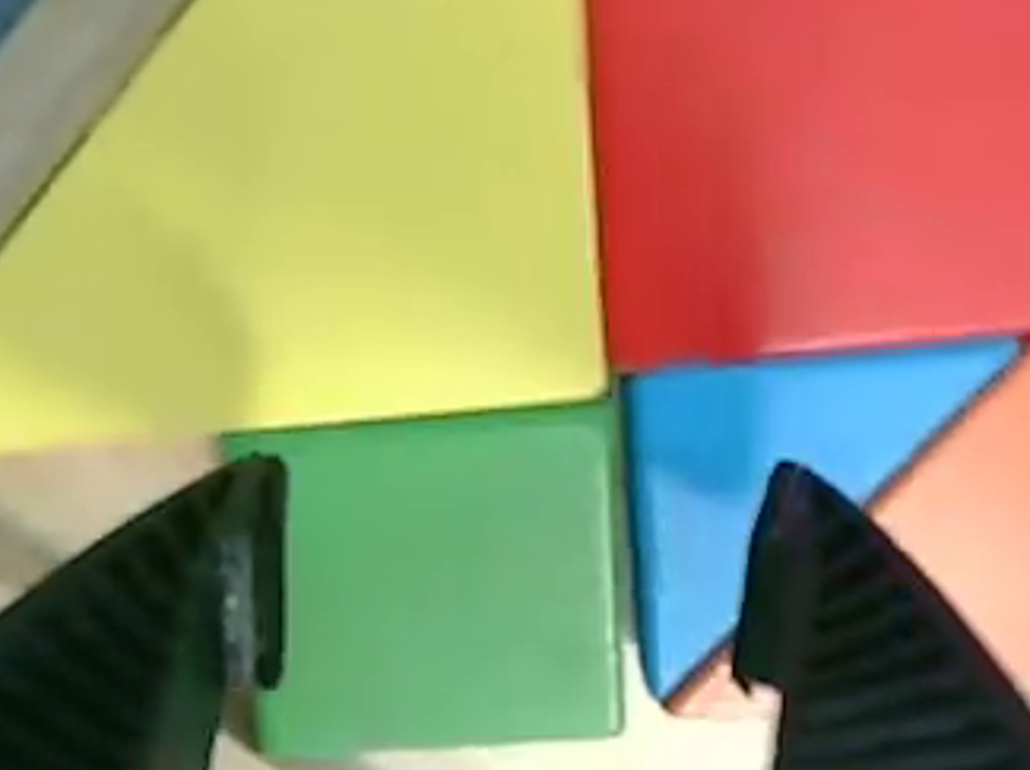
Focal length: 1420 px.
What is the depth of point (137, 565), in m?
0.108
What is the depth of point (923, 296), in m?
0.125
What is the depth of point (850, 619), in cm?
10.1
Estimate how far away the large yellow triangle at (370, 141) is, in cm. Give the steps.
Physical span ≈ 4.4 cm
Endpoints: (192, 3), (596, 315)
Apparent span = √((596 - 192)² + (315 - 3)²) = 510 px
Distance from the camera = focal length · physical span / apparent span = 1420 · 4.4 / 510 = 12.3 cm
